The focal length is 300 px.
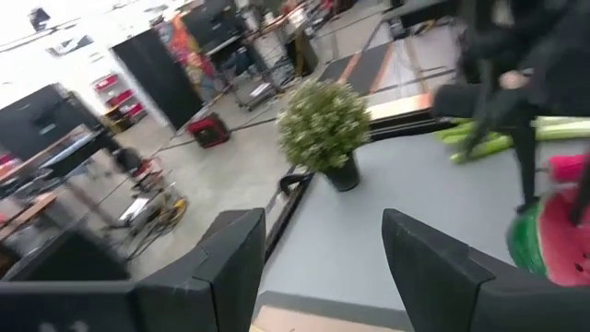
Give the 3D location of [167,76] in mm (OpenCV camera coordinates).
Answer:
(-2142, -1523, 4884)

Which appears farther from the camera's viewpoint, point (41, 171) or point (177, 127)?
point (177, 127)

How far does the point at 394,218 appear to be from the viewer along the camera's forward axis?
9.4 centimetres

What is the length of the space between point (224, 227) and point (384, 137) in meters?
1.86

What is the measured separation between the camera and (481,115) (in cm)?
23.3

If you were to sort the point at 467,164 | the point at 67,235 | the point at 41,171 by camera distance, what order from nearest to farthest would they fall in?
the point at 467,164 → the point at 67,235 → the point at 41,171

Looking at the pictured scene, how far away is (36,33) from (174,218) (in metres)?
3.79

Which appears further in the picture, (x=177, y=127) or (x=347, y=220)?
(x=177, y=127)

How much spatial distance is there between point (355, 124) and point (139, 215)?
299.0 centimetres

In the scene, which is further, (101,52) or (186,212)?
(101,52)

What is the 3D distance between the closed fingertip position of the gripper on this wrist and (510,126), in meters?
0.19

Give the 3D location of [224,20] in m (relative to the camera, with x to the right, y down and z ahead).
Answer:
(-0.933, -1.886, 3.786)

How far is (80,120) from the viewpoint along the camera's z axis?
2803 mm

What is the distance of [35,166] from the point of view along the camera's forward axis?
2.62 m

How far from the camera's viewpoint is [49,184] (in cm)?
268.1

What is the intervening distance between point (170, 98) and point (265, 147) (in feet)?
8.80

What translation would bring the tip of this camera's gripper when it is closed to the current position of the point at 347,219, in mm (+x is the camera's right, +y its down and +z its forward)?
(80, 73, 436)

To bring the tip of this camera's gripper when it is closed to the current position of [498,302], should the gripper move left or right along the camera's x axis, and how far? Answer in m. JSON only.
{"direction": "right", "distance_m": 0.025}

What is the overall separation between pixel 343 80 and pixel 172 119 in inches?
118.86

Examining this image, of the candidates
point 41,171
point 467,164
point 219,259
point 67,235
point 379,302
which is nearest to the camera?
point 219,259

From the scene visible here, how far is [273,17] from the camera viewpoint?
14.581ft

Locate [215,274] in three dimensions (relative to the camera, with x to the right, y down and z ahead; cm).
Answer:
(-1.7, 2.2, 6.1)

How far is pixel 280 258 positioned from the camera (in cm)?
54.6

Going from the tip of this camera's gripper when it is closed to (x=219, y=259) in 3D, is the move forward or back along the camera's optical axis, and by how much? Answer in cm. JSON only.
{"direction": "back", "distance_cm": 4.3}

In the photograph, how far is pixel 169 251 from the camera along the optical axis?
7.874 feet

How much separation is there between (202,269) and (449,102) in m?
0.24

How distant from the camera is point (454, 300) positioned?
6.4 cm
